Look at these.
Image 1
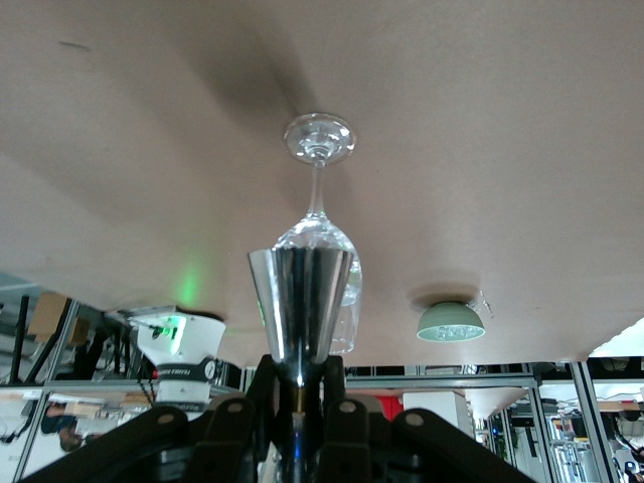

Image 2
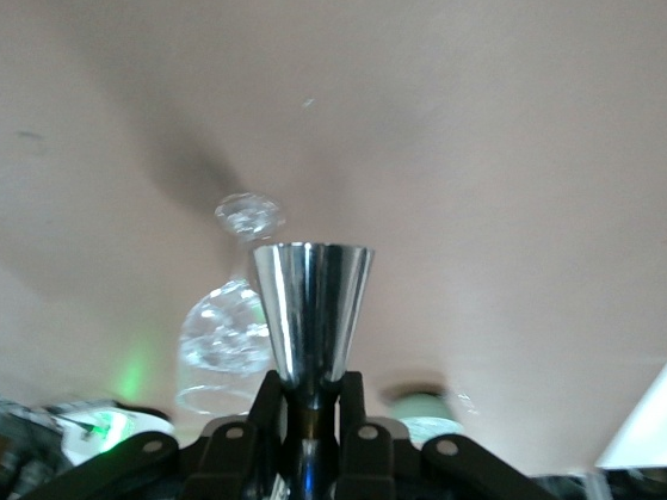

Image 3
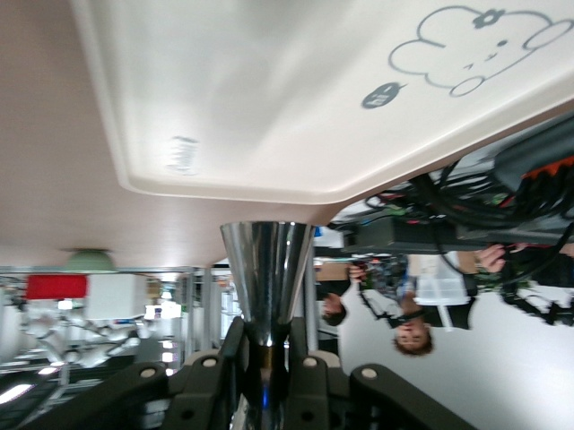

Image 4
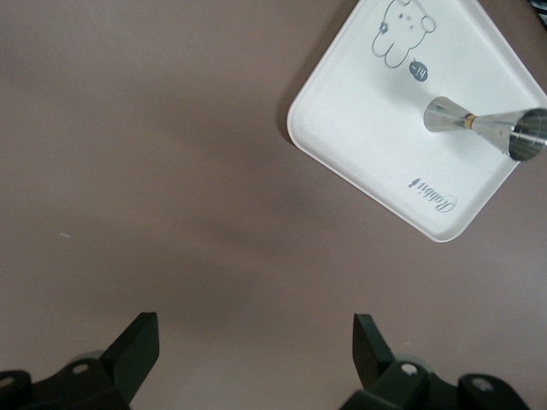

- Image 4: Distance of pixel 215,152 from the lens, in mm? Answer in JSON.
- {"value_mm": 337}
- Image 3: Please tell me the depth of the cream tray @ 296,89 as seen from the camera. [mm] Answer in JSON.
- {"value_mm": 184}
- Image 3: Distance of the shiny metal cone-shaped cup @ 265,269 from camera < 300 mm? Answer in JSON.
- {"value": true}
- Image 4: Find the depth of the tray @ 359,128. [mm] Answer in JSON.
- {"value_mm": 366}
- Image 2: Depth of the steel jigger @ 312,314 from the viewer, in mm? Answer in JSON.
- {"value_mm": 134}
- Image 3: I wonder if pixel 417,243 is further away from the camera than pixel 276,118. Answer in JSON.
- {"value": true}
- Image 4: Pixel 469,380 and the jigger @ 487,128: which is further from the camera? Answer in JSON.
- {"value": "jigger @ 487,128"}
